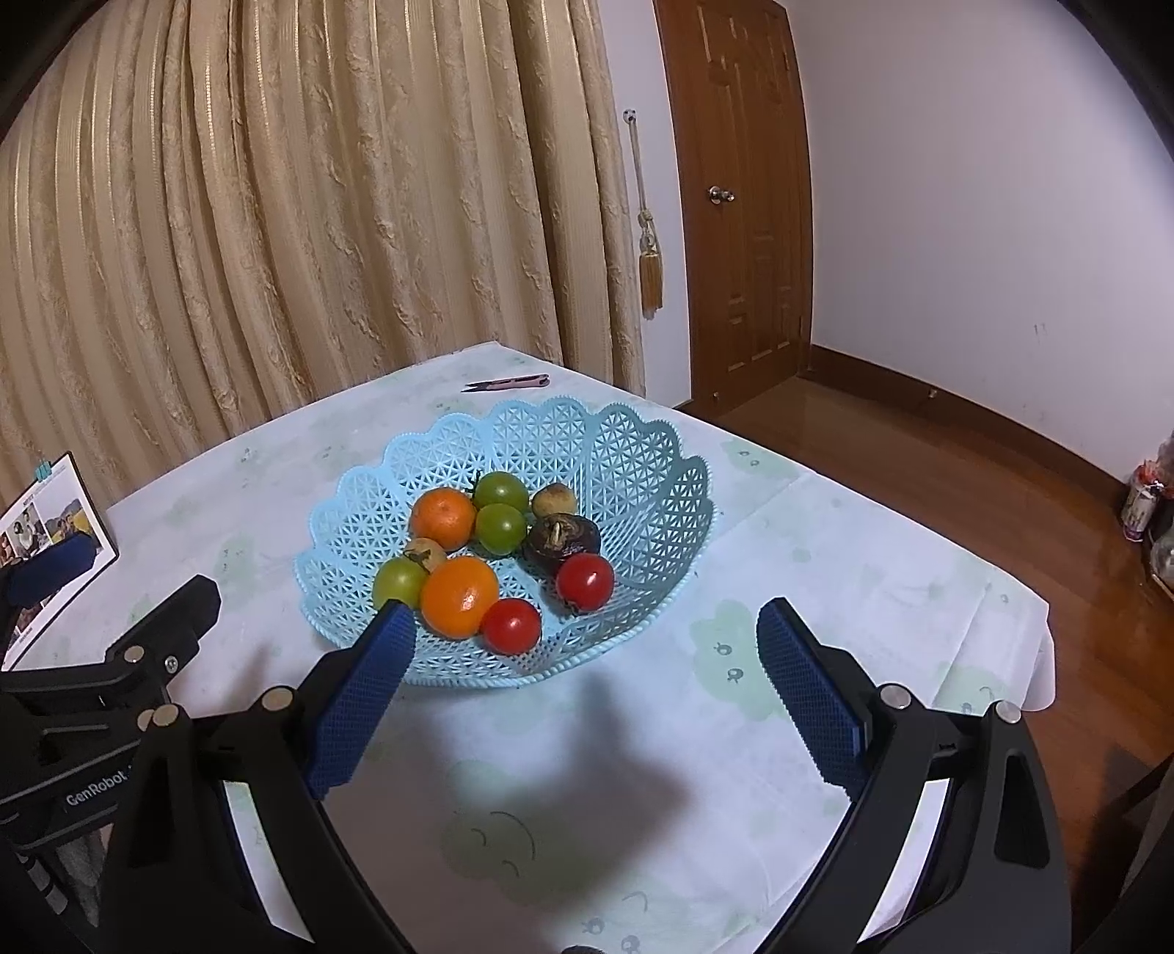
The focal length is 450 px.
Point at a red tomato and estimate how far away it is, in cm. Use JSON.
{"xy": [511, 627], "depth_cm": 19.1}
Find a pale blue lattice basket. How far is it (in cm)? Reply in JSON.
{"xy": [625, 468], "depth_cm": 27.5}
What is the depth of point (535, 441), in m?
0.307
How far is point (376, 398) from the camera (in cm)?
51.4
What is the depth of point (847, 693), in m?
0.066
